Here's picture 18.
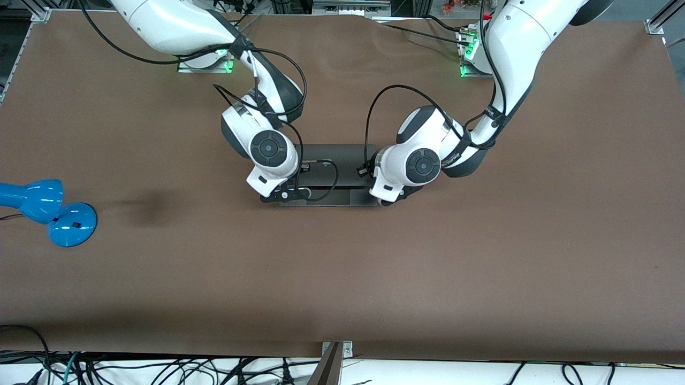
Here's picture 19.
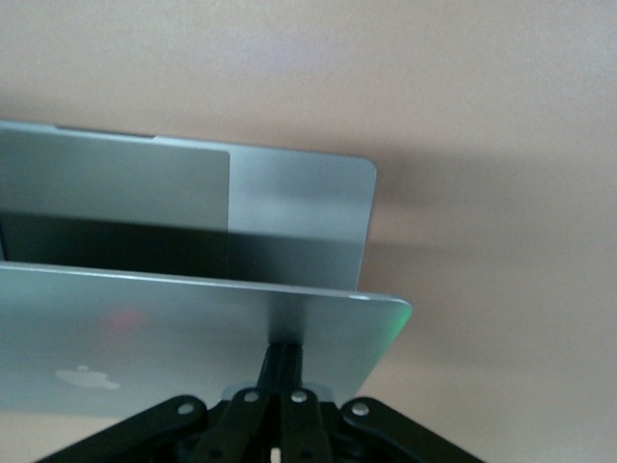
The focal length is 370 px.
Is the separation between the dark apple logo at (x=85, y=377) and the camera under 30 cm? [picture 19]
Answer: Yes.
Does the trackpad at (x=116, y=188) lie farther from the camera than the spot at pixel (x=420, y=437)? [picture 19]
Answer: Yes.
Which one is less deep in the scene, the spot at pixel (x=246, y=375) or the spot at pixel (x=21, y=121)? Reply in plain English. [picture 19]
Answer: Measured from the camera, the closer of the spot at pixel (x=246, y=375) and the spot at pixel (x=21, y=121) is the spot at pixel (x=246, y=375).
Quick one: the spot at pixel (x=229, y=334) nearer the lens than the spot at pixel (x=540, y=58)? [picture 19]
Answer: Yes.
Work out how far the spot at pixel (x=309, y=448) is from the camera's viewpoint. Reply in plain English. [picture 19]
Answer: The estimated depth of the spot at pixel (x=309, y=448) from the camera is 8.8 cm.
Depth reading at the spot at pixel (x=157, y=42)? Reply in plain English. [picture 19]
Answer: The estimated depth of the spot at pixel (x=157, y=42) from the camera is 19.3 cm.
